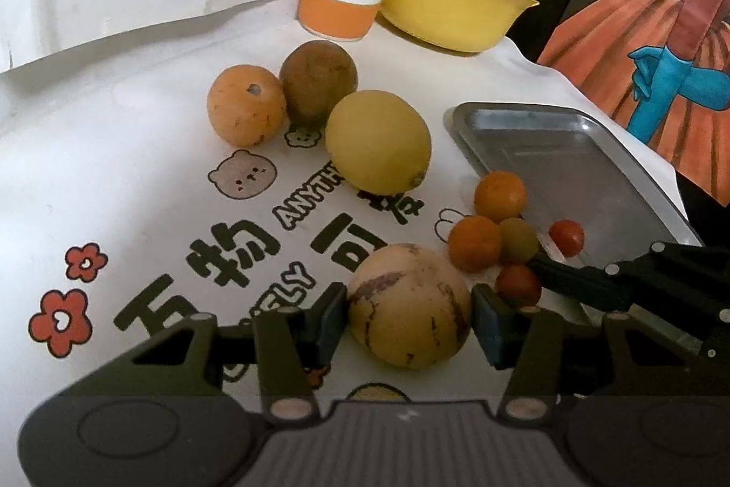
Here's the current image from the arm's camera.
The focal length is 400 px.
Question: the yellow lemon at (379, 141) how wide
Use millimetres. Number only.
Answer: 58

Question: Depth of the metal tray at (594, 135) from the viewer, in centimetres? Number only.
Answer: 39.8

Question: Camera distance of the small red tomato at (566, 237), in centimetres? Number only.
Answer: 24.3

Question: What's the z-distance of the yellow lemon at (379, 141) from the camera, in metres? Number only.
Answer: 0.201

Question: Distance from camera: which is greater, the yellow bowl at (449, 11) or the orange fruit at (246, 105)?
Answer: yellow bowl

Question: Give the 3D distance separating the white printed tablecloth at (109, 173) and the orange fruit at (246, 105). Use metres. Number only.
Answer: 0.085

